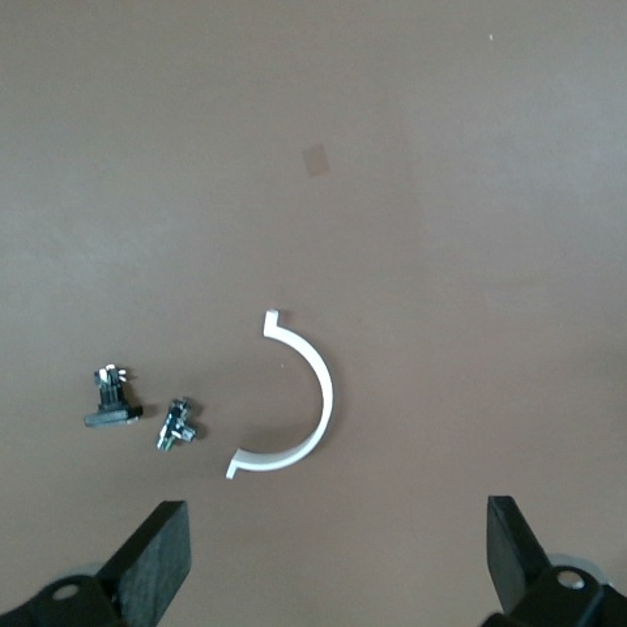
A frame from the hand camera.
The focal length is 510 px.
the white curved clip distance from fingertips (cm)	43.1
